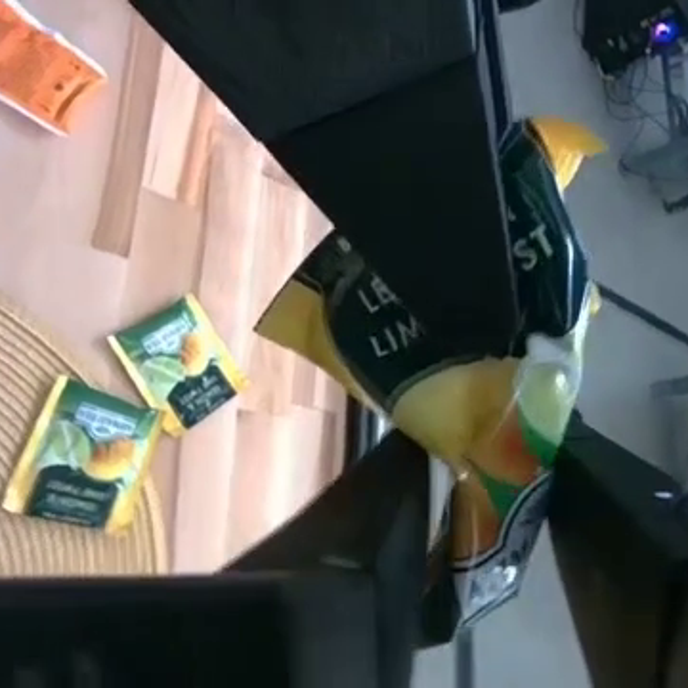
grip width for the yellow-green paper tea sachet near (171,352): 0.063 meters.
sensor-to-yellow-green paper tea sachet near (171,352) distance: 0.403 meters.
